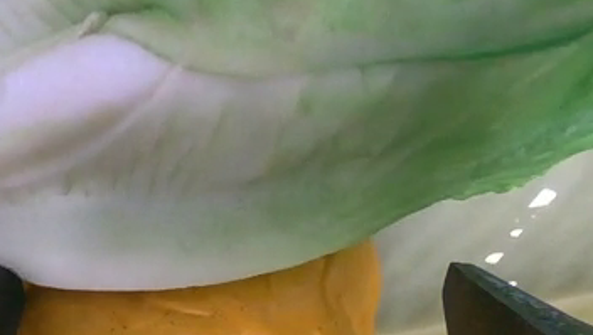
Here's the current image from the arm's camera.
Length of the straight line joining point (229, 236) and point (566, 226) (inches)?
I get 5.2 in.
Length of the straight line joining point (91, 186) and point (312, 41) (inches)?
I get 1.6 in.
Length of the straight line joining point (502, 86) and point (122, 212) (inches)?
I get 2.4 in.
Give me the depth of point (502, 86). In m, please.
Estimated at 0.114 m.
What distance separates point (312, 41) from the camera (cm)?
It's about 10.0 cm away.
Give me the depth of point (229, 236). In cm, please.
That's 11.8 cm.
